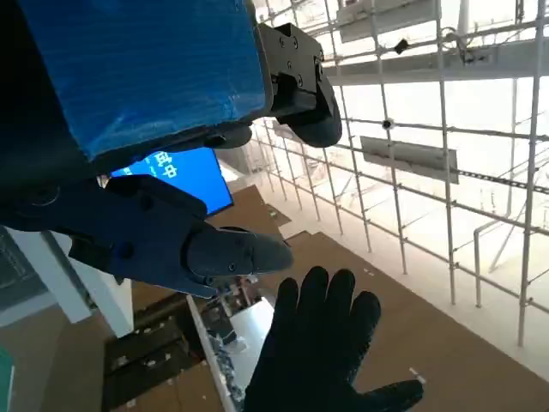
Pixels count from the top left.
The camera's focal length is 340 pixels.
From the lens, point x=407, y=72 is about 2.64 m away.
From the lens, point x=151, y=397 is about 2.26 m away.
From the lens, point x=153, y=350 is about 2.66 m away.
